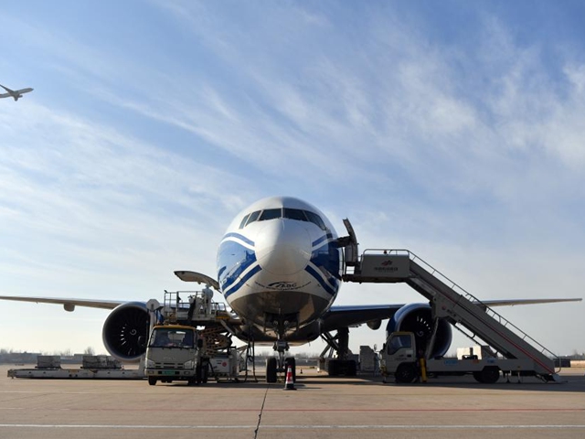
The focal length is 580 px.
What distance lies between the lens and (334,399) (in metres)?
10.8

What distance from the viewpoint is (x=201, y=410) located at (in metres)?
8.49

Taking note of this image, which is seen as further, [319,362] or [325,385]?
[319,362]

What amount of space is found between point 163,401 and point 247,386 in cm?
521

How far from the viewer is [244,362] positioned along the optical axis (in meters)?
19.0

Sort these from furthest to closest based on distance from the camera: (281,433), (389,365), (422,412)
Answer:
(389,365)
(422,412)
(281,433)

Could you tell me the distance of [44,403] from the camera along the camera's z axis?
948 cm

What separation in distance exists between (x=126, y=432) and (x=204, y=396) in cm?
530

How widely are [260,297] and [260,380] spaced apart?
516cm

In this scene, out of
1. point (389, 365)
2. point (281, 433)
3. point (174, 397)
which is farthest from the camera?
point (389, 365)

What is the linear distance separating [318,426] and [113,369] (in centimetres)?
1658

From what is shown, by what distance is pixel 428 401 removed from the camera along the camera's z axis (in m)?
10.2

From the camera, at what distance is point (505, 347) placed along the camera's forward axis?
1764 centimetres

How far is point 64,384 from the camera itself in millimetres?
16000

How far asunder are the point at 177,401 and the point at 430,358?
10.4 metres

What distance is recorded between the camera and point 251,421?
7.11m

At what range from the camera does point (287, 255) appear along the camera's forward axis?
1372 cm

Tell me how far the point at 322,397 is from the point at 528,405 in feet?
12.3

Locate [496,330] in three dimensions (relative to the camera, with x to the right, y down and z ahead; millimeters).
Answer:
(6226, 3393, 17844)

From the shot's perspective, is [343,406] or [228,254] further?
[228,254]

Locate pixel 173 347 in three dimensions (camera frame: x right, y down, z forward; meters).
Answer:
(-3.19, 3.42, 15.51)

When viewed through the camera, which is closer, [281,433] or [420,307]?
[281,433]

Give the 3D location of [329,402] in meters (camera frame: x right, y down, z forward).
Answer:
(0.63, 3.14, 9.97)
